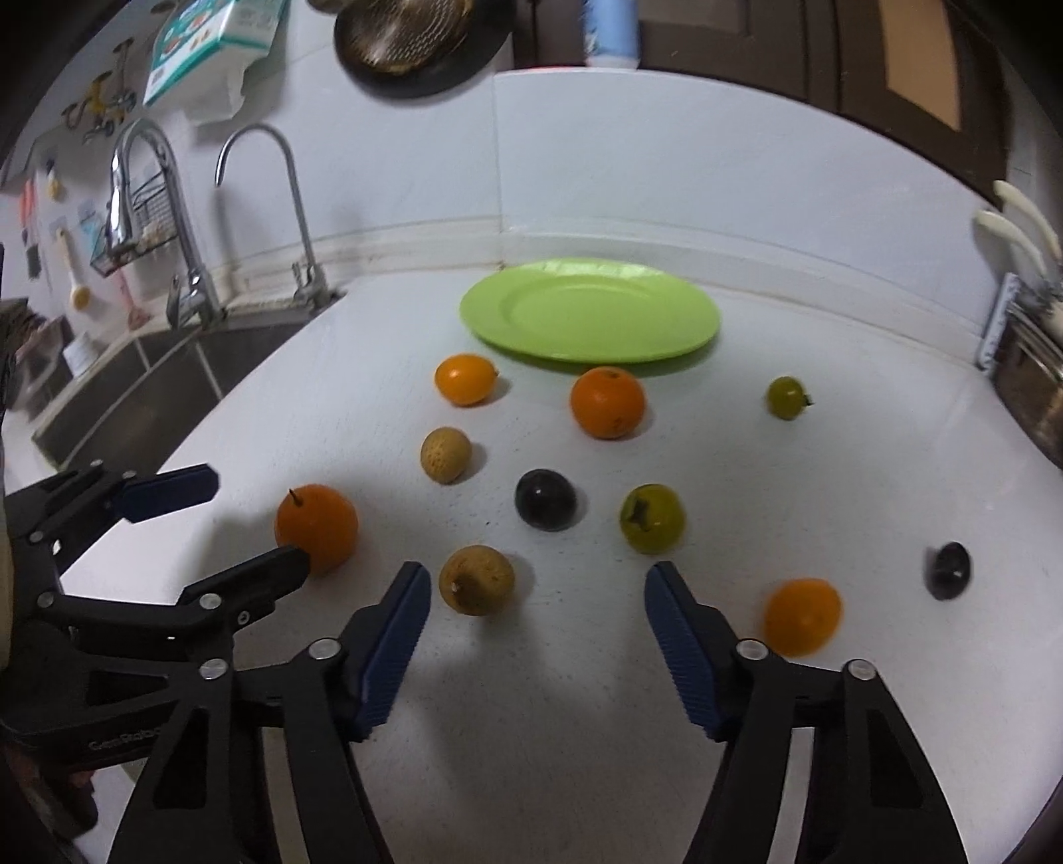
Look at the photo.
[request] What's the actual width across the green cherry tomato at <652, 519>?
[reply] 1.0 inches
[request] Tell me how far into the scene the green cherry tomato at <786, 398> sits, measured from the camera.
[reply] 8.8 inches
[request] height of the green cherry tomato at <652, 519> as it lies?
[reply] 1.0 inches
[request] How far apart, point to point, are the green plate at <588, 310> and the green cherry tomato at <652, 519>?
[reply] 9.3 inches
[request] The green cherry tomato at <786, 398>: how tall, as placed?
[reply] 0.9 inches
